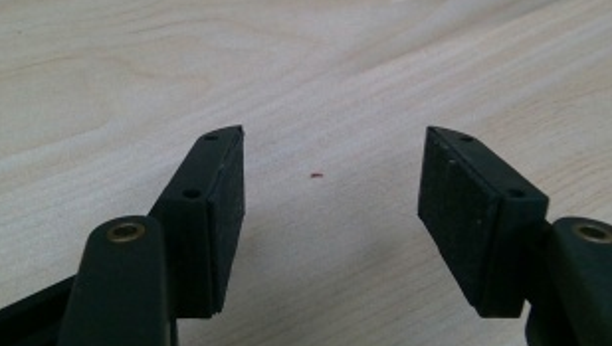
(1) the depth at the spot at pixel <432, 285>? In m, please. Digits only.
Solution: 0.117
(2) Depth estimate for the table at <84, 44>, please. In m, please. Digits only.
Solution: 0.140
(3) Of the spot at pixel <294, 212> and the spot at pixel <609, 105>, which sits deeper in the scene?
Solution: spot at pixel <609, 105>
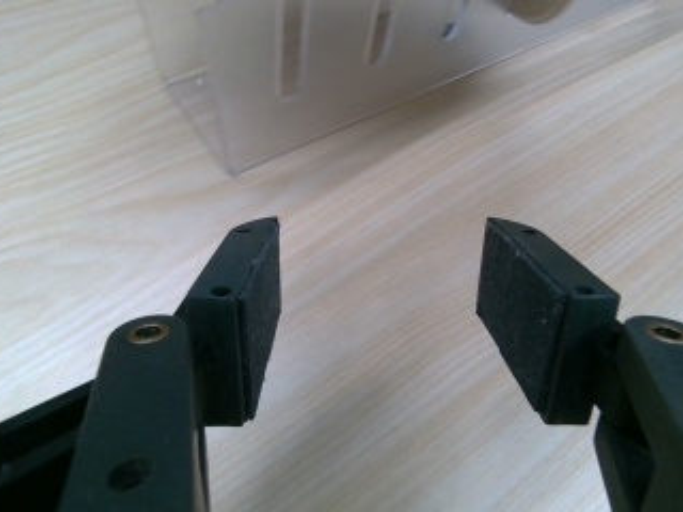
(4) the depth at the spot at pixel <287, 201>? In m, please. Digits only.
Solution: 0.181
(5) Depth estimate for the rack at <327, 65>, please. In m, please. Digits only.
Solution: 0.168
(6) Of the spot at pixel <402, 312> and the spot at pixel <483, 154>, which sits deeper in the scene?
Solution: spot at pixel <483, 154>
